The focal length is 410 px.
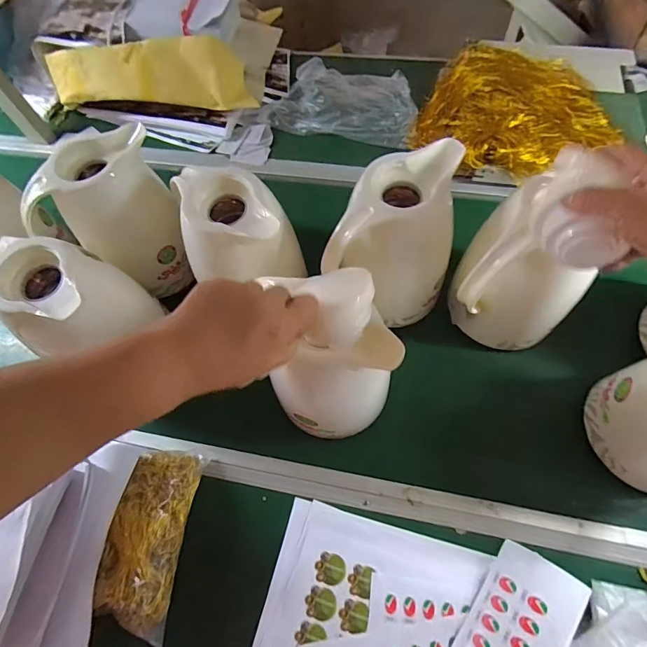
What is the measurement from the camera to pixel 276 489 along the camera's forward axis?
55.4 cm

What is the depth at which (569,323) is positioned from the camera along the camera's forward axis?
0.576 m

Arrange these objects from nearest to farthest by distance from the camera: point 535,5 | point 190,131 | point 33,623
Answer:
point 33,623 < point 190,131 < point 535,5

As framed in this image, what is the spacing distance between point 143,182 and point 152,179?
0.014 meters

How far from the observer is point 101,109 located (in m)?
0.837

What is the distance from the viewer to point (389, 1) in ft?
6.752

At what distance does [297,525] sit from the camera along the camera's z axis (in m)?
0.532

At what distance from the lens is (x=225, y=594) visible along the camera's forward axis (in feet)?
1.672

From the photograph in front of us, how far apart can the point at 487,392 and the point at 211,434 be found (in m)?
0.395

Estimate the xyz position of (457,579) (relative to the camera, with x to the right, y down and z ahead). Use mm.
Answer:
(162, 310, 492)

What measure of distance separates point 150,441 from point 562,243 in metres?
0.630

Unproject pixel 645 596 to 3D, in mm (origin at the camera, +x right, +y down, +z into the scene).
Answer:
(370, 315, 468)

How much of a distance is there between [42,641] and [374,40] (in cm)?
258.7

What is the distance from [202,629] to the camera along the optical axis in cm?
49.0

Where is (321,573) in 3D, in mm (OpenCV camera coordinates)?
(-3, 309, 504)

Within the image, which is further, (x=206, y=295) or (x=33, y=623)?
(x=33, y=623)

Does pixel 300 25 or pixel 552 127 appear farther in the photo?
pixel 300 25

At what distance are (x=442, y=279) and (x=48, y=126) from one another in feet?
2.935

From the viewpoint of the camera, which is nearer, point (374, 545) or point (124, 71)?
point (374, 545)

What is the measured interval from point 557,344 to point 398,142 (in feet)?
1.574

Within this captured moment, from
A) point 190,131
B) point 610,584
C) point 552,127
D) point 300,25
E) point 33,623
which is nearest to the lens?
point 33,623

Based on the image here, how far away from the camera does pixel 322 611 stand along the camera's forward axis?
488 millimetres

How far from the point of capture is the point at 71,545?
1.458ft
